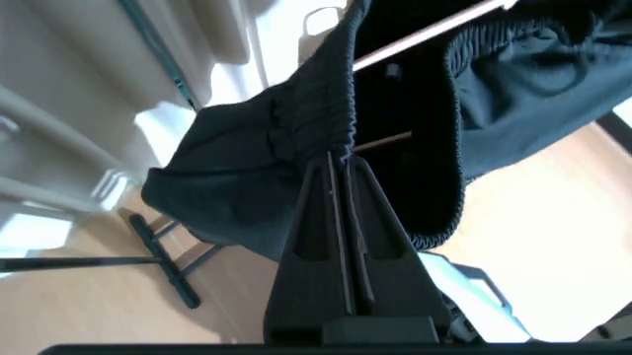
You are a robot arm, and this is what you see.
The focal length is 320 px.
**Is point 270,33 out past 200cm from the camera? Yes or no?**
no

**Estimate the distance that separates point 270,33 and point 518,259. No need to be exact.**
about 121cm

**depth from camera for point 116,166
No need to be exact.**
about 99cm

